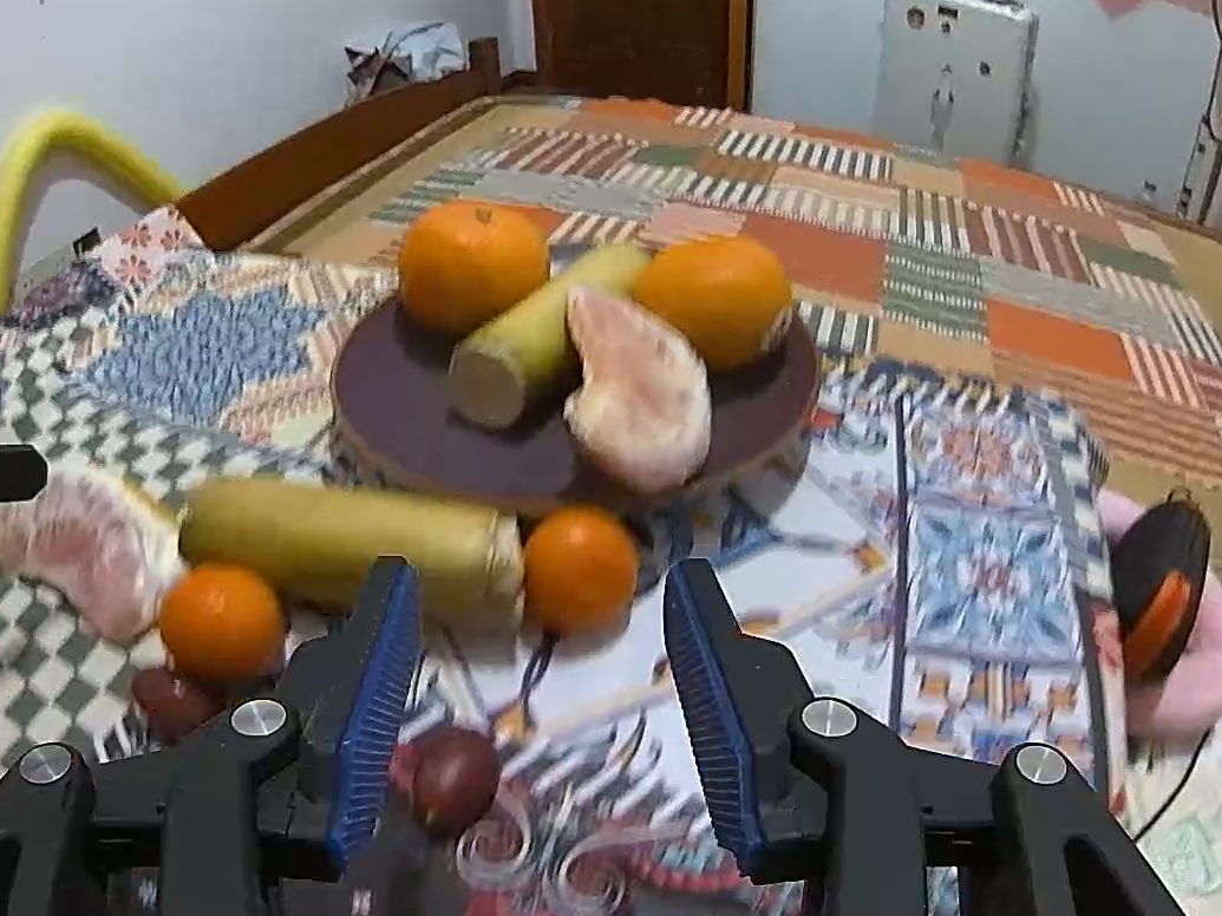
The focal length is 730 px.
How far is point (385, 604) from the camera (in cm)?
10.0
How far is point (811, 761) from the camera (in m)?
0.070
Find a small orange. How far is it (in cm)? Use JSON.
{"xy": [580, 556], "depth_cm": 19.6}
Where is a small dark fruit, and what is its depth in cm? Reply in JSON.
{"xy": [455, 774], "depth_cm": 15.8}
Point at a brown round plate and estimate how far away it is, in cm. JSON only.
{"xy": [396, 417], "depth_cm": 27.5}
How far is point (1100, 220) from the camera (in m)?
0.894
